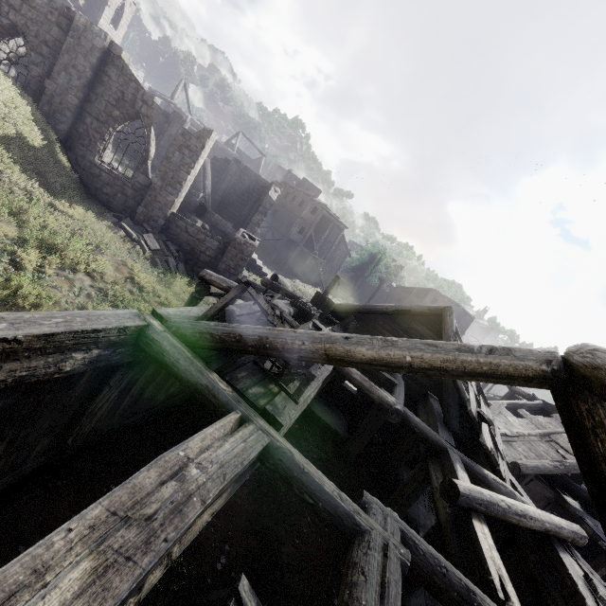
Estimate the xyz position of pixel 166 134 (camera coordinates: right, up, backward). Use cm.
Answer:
(-1193, 1466, -2642)

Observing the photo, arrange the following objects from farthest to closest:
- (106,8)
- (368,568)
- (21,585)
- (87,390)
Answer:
(106,8)
(87,390)
(368,568)
(21,585)

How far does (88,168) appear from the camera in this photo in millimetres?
14797

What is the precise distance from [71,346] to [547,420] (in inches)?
855

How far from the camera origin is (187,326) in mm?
4633

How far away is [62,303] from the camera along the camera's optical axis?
8.53 meters

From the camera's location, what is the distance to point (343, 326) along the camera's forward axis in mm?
12531

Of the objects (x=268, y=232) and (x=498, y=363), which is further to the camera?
(x=268, y=232)

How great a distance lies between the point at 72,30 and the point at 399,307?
59.1 feet

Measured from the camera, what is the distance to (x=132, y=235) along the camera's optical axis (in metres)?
14.1

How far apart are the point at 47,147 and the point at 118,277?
270 inches

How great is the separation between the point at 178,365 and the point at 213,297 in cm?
1228

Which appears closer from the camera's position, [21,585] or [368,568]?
[21,585]

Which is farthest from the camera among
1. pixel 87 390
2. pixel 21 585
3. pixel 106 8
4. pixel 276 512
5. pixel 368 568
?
pixel 106 8

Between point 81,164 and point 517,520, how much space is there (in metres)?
20.6

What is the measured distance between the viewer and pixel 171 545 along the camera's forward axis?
240 centimetres

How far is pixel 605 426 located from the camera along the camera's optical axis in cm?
304

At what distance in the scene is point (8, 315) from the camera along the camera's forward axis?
3146 mm

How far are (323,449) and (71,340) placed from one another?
9183mm

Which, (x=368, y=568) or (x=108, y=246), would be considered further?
(x=108, y=246)

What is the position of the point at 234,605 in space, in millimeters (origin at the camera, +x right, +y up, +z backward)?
(-1064, -4688, -4695)

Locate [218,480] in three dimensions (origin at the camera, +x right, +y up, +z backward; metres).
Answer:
(-0.85, -1.77, -3.02)

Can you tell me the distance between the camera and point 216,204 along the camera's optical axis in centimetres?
3322
